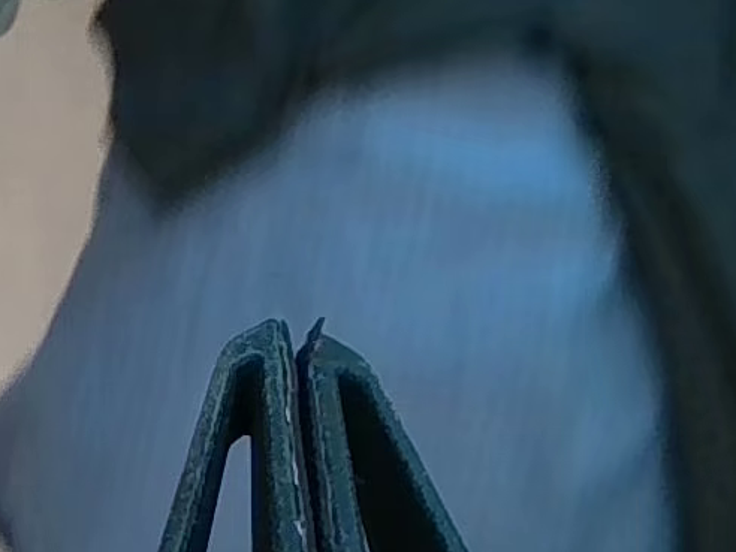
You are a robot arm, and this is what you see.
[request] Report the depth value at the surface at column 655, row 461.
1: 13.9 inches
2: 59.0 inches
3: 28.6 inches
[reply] 1
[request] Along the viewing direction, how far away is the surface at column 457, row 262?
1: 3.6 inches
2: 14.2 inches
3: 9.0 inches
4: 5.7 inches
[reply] 2
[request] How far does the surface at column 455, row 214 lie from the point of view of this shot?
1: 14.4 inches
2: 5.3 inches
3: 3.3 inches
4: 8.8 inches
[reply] 1
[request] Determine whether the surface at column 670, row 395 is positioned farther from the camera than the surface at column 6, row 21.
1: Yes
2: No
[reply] 2
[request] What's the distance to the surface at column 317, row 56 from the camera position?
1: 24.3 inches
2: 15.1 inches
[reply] 2
